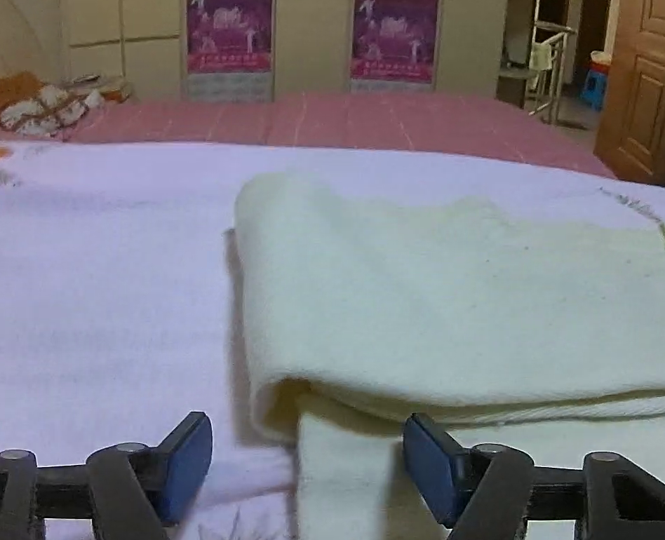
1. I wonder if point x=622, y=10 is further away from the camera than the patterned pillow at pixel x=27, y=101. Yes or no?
yes
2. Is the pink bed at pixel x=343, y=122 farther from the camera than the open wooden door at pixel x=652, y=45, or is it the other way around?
the open wooden door
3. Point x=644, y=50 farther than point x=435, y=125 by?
1.02 m
